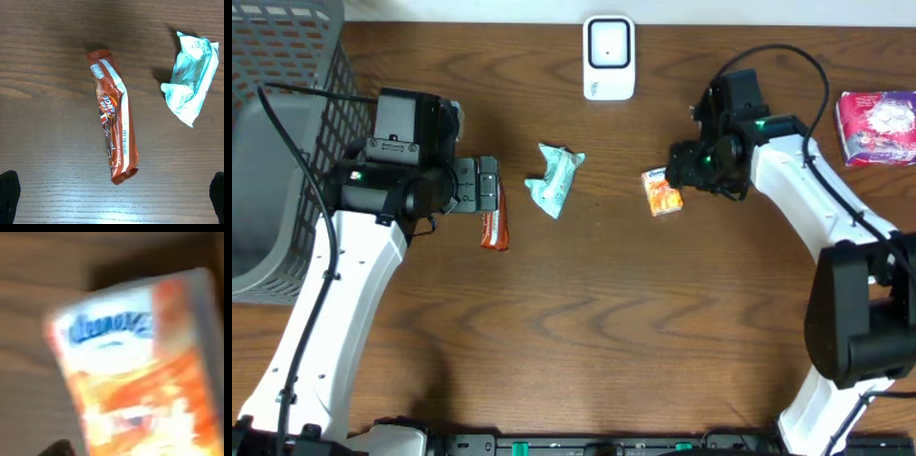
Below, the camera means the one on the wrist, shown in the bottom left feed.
the orange tissue pack near [150, 391] camera range: 5 in
direct distance the spot at pixel [137, 336]–the spot at pixel [80, 260]: 2 in
the spot at pixel [190, 343]-the spot at pixel [80, 260] closer to camera: The spot at pixel [190, 343]
closer one (the spot at pixel [28, 348], the spot at pixel [137, 336]): The spot at pixel [137, 336]
the spot at pixel [186, 455] depth value: 5 in
